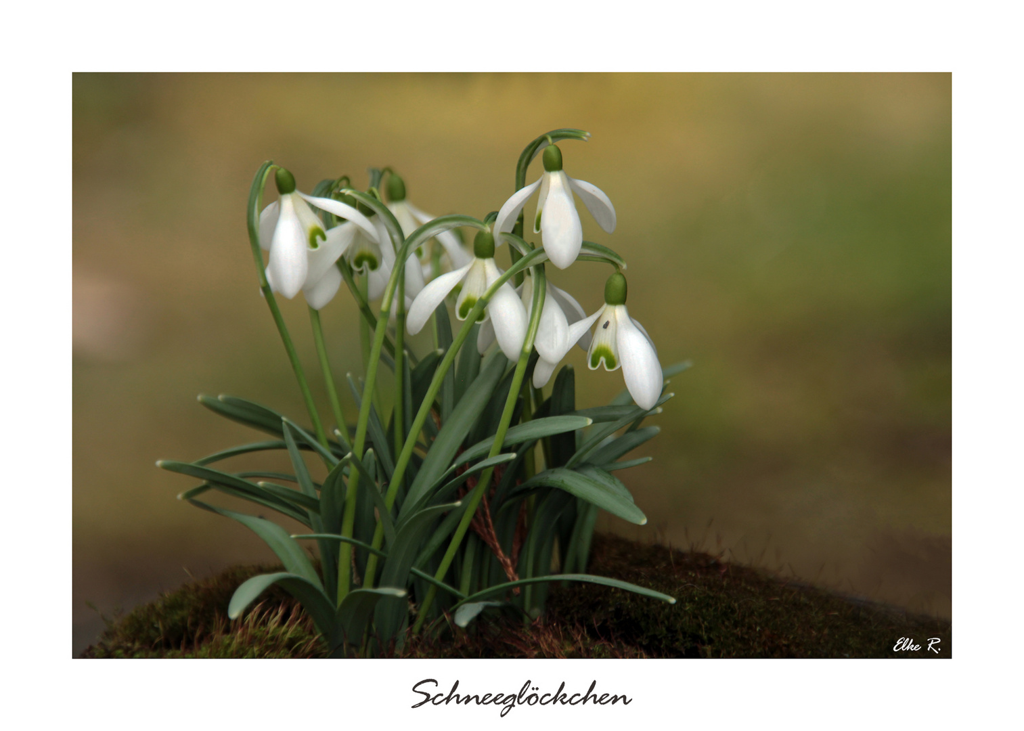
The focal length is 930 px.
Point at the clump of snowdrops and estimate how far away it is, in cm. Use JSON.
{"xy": [444, 411], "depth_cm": 28.2}
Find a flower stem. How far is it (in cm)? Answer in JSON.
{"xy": [496, 445], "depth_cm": 25.4}
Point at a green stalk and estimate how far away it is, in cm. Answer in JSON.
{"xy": [369, 386], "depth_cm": 25.9}
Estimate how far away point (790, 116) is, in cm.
36.6
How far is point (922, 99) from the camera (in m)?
0.343
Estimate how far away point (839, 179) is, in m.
0.363
